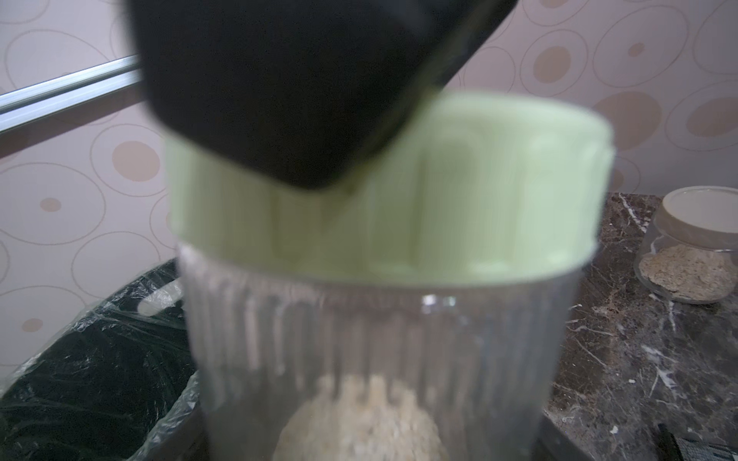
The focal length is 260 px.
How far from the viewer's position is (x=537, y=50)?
483 mm

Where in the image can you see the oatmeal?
(359, 423)

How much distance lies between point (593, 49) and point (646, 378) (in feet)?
1.565

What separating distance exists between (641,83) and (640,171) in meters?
0.156

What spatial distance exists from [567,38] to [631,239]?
337 millimetres

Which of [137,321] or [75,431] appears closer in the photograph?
[75,431]

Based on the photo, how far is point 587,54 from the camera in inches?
17.66

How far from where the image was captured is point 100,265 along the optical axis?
400 millimetres

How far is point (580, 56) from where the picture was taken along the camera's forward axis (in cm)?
45.5

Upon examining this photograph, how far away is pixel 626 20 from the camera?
40.3cm

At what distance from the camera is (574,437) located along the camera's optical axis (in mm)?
263

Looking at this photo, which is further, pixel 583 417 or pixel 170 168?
pixel 170 168

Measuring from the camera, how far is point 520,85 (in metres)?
0.529

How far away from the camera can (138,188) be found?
41.9 cm

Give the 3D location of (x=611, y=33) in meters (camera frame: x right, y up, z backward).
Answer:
(0.400, 0.300, -0.419)

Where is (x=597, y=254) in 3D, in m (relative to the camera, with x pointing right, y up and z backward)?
(0.363, -0.036, -0.403)

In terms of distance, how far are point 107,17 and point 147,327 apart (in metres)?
0.410

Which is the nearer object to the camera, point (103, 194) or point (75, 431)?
point (75, 431)
